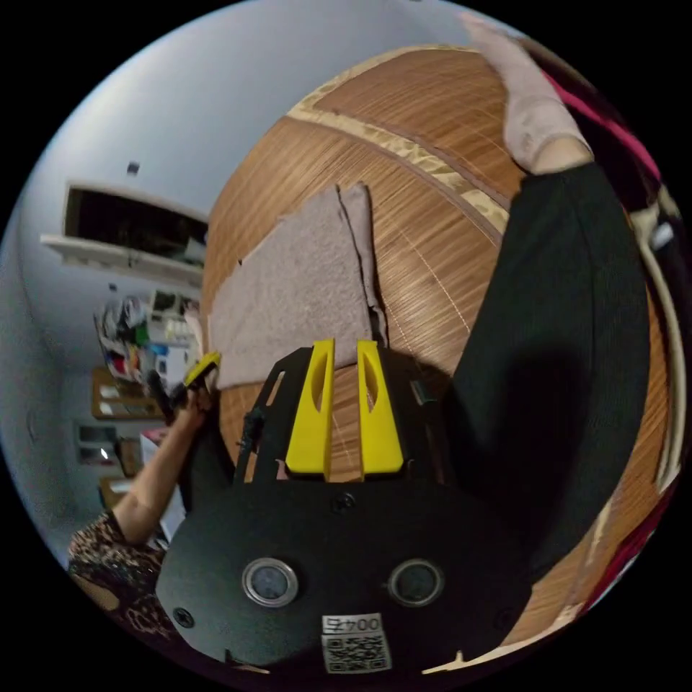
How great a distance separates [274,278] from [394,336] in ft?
1.128

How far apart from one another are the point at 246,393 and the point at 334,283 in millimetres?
417

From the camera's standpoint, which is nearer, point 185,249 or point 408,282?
point 408,282

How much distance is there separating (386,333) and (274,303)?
292 millimetres

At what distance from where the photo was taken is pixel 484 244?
21.9cm

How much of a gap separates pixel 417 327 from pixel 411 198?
0.763ft

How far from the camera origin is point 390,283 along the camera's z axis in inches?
11.87

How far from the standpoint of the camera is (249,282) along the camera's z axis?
0.547m

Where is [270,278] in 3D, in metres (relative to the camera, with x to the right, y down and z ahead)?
(-0.197, -0.186, 0.474)

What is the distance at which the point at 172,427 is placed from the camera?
0.524 metres

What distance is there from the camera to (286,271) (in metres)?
0.436

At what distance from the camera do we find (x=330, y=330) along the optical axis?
350 millimetres

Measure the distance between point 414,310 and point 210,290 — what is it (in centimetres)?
97.8

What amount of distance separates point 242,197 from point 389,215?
3.327ft

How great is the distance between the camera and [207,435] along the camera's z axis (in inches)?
24.60

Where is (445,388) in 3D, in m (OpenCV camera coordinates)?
(0.130, 0.050, 0.247)

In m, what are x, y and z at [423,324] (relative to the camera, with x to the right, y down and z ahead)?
(0.107, -0.038, 0.271)

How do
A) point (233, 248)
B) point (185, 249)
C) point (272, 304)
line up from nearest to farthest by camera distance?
point (272, 304) < point (233, 248) < point (185, 249)

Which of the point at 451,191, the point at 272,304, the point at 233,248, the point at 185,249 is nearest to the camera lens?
the point at 451,191

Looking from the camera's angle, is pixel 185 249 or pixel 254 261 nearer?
pixel 254 261

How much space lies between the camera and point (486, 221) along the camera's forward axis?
0.214m

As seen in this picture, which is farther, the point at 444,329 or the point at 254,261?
the point at 254,261

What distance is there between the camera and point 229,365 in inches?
23.18
